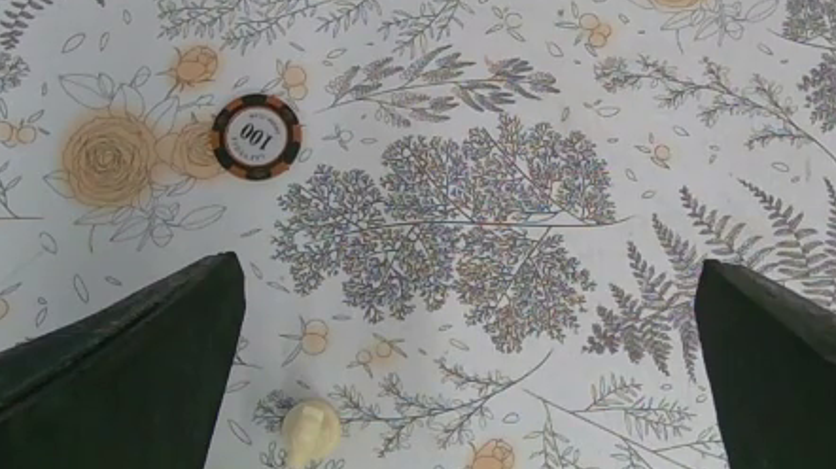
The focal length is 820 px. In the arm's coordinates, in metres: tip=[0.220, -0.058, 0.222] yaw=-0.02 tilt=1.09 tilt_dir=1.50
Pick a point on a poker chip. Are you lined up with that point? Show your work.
Poker chip: at (256, 133)
Spot straight below the gripper: (422, 322)
Error right in the picture ≈ -0.077 m
Error up in the picture ≈ 0.082 m
Picture right, in the arm's axes = (cos(yaw), sin(yaw)) = (cos(-0.02), sin(-0.02)) = (1.000, -0.020)
Picture up, in the arm's axes = (-sin(yaw), cos(yaw)) = (0.020, 1.000)
Move = error right × picture right + error up × picture up = -0.077 × (1.000, -0.020) + 0.082 × (0.020, 1.000) = (-0.075, 0.084) m
New position = tip + move = (0.220, -0.058) + (-0.075, 0.084) = (0.145, 0.026) m
Distance to move = √((-0.075)² + 0.084²) = 0.113 m
Lined up (within 0.02 m)? 0.113 ≥ 0.02, so no
